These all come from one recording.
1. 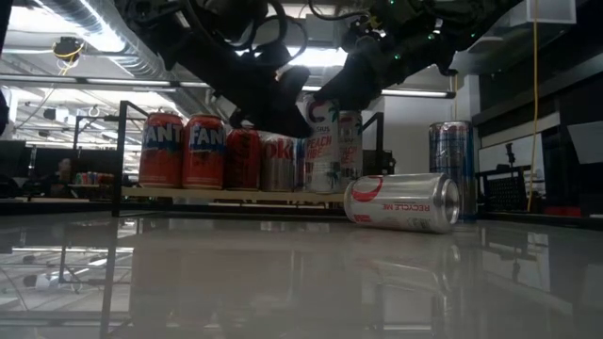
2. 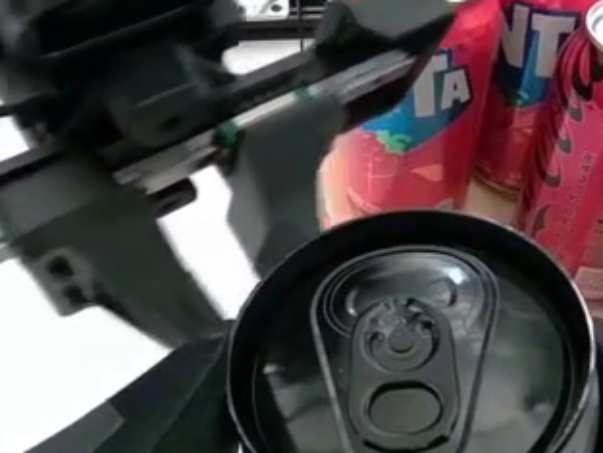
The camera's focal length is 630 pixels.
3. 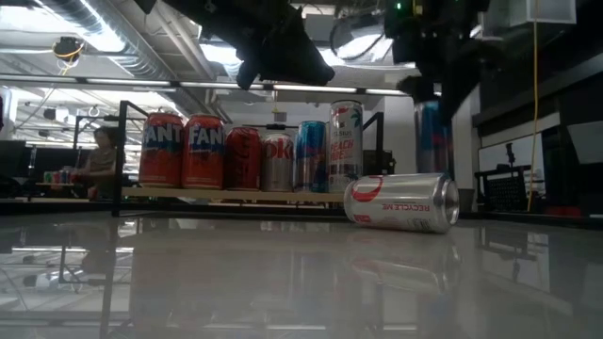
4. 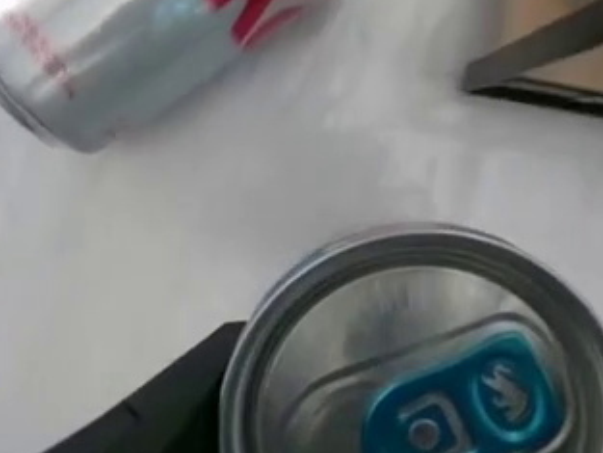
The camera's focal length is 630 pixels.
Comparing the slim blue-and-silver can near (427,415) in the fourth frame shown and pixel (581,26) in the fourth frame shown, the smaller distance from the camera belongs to the slim blue-and-silver can near (427,415) in the fourth frame shown.
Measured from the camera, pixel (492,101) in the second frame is 29 cm away.
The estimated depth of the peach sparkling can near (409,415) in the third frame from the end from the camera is 8 cm.
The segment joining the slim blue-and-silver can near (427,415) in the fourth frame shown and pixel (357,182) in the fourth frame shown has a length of 18 cm.
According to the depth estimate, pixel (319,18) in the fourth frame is 25 cm from the camera.
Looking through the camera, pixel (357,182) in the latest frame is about 25 cm away.
